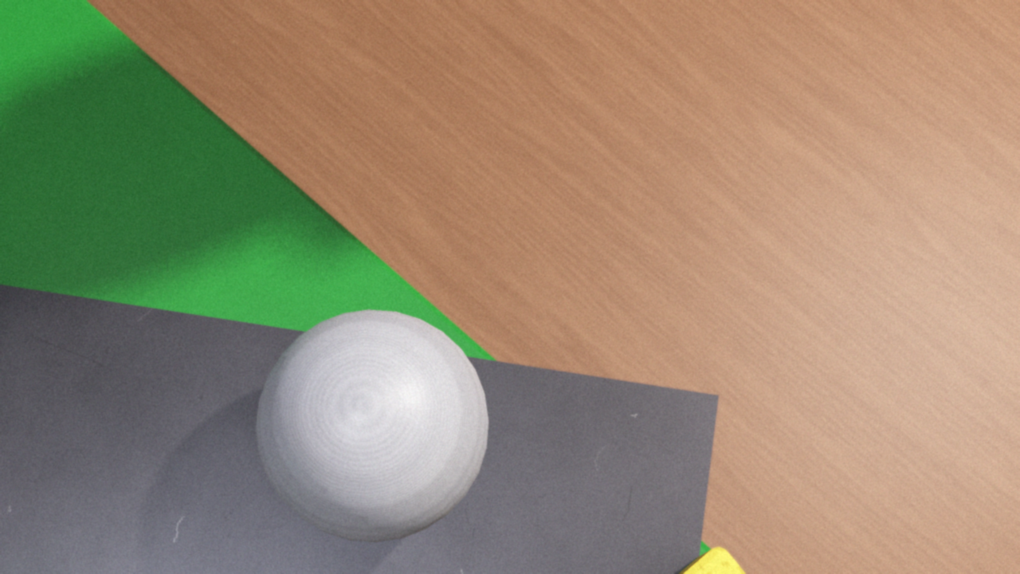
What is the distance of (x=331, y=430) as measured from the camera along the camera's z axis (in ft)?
1.27

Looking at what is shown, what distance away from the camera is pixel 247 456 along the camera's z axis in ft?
1.48

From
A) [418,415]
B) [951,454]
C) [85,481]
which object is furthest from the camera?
[951,454]

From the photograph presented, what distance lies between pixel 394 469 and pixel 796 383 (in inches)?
30.48

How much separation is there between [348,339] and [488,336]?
0.73 m

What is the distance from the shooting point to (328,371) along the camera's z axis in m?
0.39

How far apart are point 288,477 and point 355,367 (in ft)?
0.12

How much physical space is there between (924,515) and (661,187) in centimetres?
32.3

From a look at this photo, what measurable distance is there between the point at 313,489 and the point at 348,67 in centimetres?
82.9

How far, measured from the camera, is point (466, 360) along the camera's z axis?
1.365 ft

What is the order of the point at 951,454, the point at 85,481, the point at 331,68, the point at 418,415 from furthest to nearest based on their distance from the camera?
the point at 331,68
the point at 951,454
the point at 85,481
the point at 418,415

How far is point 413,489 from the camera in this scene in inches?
15.47

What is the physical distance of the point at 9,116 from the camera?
479 millimetres

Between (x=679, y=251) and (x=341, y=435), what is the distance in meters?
0.78

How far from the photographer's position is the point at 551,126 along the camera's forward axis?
1.17m

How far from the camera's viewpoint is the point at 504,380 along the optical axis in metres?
0.46

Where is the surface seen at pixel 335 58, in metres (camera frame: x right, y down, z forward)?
(-0.143, -0.187, 1.186)

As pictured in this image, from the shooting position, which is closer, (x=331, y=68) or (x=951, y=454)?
(x=951, y=454)

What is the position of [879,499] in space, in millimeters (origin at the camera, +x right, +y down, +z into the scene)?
(280, 161, 1098)

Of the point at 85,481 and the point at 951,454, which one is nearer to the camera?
the point at 85,481

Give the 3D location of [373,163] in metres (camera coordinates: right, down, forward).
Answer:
(-0.110, -0.099, 1.164)

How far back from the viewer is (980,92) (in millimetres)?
1182
